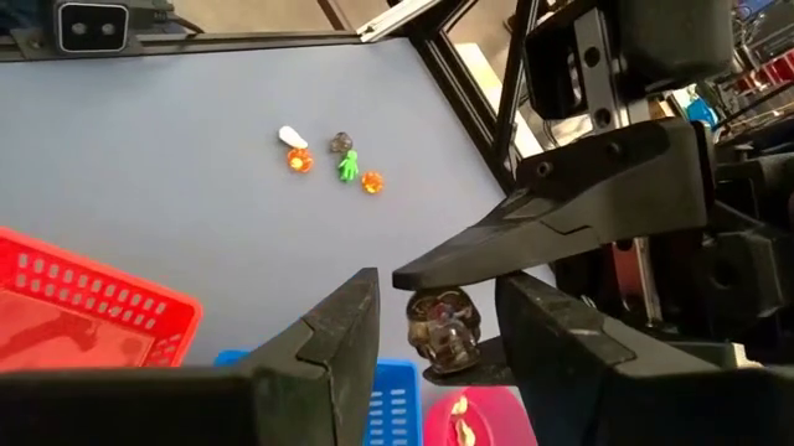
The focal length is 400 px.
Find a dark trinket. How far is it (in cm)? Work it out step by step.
Pixel: (443, 328)
Endpoints: (442, 290), (446, 375)
Apparent span = √((446 - 442)² + (375 - 290)²) = 85 px
True span ≈ 2.1 cm
Distance from the camera = focal length × true span / apparent span = 400 × 2.1 / 85 = 9.9 cm
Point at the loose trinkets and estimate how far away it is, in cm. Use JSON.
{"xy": [350, 166], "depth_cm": 42.0}
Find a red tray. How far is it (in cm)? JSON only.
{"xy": [75, 323], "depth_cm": 24.4}
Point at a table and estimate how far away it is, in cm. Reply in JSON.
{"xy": [148, 161], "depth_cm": 30.9}
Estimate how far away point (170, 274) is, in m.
0.29
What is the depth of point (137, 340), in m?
0.26
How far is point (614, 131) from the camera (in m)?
0.12
